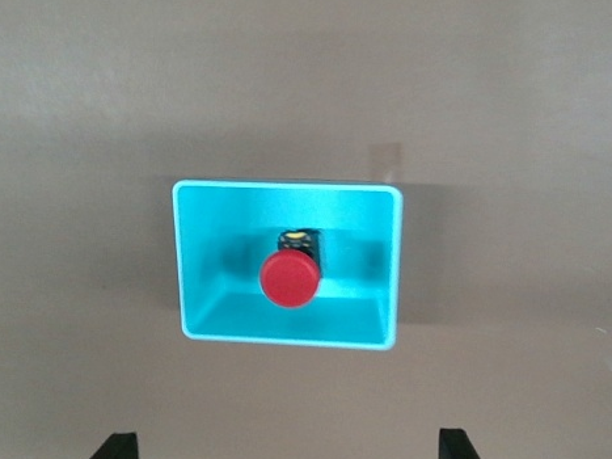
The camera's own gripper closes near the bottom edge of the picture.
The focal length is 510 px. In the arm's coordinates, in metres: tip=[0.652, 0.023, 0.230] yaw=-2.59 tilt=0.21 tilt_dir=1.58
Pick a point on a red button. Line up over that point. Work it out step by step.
Red button: pixel (291, 278)
Where the gripper would land: (344, 248)
Error right in the image ≈ -0.027 m
Error up in the image ≈ 0.002 m
Image right, in the arm's axes = (cos(yaw), sin(yaw)) = (cos(-2.59), sin(-2.59)) = (-0.852, -0.524)
Image up, in the arm's axes = (-sin(yaw), cos(yaw)) = (0.524, -0.852)
Move = error right × image right + error up × image up = -0.027 × (-0.852, -0.524) + 0.002 × (0.524, -0.852) = (0.024, 0.012) m
New position = tip + move = (0.652, 0.023) + (0.024, 0.012) = (0.676, 0.035) m
Length of the move = √(0.024² + 0.012²) = 0.027 m
Lined up before the move (within 0.02 m)? 0.027 ≥ 0.02, so no
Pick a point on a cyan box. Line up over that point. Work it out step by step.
Cyan box: pixel (202, 260)
Where the gripper would land: (344, 248)
Error right in the image ≈ -0.099 m
Error up in the image ≈ 0.002 m
Image right, in the arm's axes = (cos(yaw), sin(yaw)) = (cos(-2.59), sin(-2.59)) = (-0.852, -0.524)
Image up, in the arm's axes = (-sin(yaw), cos(yaw)) = (0.524, -0.852)
Move = error right × image right + error up × image up = -0.099 × (-0.852, -0.524) + 0.002 × (0.524, -0.852) = (0.085, 0.050) m
New position = tip + move = (0.652, 0.023) + (0.085, 0.050) = (0.737, 0.073) m
Length of the move = √(0.085² + 0.050²) = 0.099 m
Lined up before the move (within 0.02 m)? 0.099 ≥ 0.02, so no
